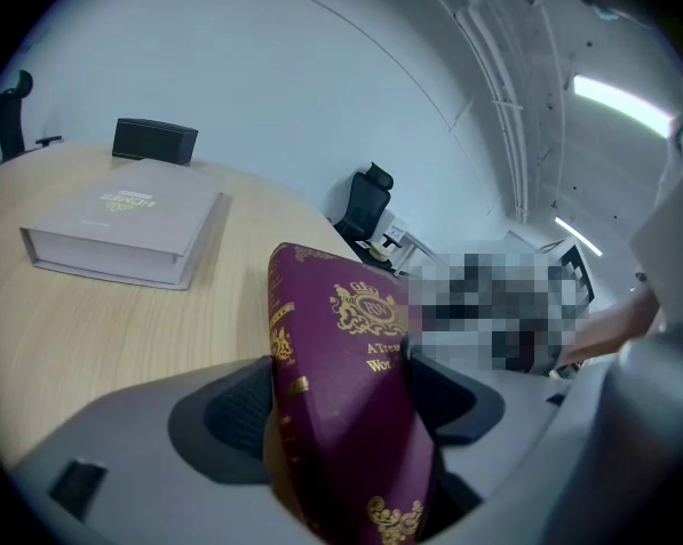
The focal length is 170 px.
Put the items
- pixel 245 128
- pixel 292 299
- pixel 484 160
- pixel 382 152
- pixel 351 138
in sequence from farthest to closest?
pixel 484 160
pixel 382 152
pixel 351 138
pixel 245 128
pixel 292 299

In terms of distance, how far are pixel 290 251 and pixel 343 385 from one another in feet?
0.32

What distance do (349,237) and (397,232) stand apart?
0.68 metres

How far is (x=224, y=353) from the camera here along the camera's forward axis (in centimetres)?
9.8

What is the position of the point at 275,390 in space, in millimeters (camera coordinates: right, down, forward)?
(-34, 60, 75)

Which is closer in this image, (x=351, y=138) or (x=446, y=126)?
(x=351, y=138)

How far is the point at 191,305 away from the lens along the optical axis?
108 mm

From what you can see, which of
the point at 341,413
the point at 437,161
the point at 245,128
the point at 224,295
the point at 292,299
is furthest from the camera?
the point at 437,161

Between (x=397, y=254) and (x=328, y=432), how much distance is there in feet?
8.94

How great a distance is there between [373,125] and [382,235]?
108.7 centimetres

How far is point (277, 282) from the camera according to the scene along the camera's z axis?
0.11 m

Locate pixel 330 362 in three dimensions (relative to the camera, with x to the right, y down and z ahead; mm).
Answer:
(-6, 45, 79)

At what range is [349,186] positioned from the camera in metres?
1.57

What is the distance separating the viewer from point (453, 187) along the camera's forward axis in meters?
2.12

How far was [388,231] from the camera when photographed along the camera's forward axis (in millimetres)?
1782

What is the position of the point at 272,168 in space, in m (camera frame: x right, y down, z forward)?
(-0.551, -0.837, 1.206)

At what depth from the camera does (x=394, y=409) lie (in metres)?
0.07

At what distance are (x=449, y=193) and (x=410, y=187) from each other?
0.84 metres

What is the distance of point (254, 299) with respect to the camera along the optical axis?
5.85 inches

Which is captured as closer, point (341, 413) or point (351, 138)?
point (341, 413)

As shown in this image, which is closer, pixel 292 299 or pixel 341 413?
pixel 341 413

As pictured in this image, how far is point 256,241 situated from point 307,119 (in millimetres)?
1418

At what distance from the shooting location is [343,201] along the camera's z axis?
1.65 metres
